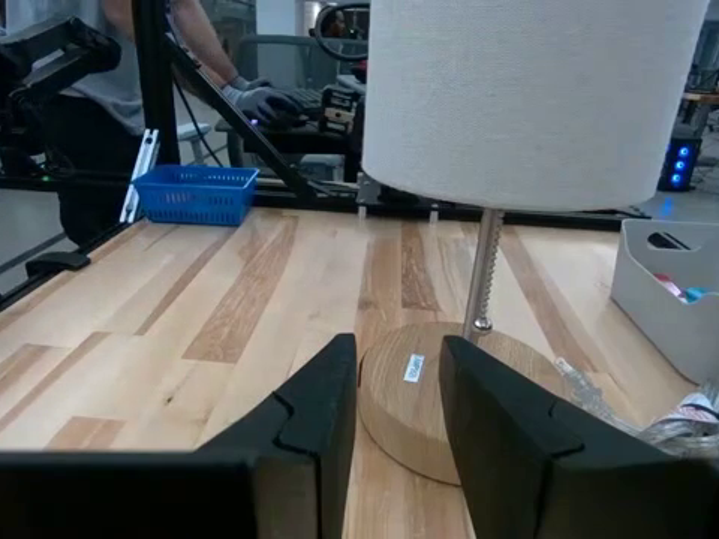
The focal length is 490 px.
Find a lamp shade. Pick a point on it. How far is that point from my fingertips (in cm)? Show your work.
Where the fingertips would meet: pixel (401, 354), depth ≈ 10.9 cm
Lamp shade: pixel (525, 89), depth ≈ 19.3 cm
Ahead = object depth − fingertip depth = 19.3 − 10.9 = 8.4 cm
Right of the fingertips ≈ 5.8 cm
Down from the fingertips ≈ -9.1 cm
Total distance = √(ahead² + right² + down²) = √(8.4² + 5.8² + (-9.1)²) = 13.7 cm
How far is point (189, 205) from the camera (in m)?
0.66
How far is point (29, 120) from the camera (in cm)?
75.2
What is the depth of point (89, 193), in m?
0.79
